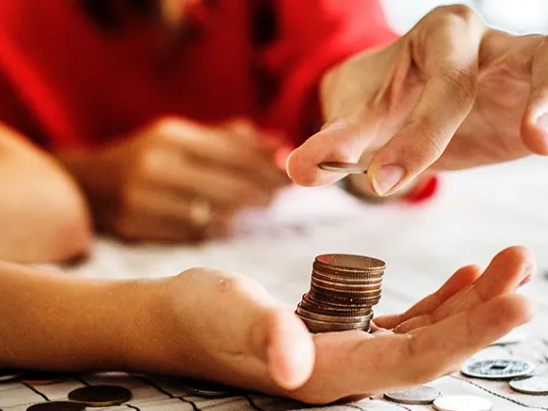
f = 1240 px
The overall length of the silver coin near (332, 317) works out to 2.5 cm.
As far as I can tell, the silver coin near (332, 317) is 42.2 cm from the camera.
The estimated depth of the coin held between fingers near (343, 167) from the camera is 43.0 cm.
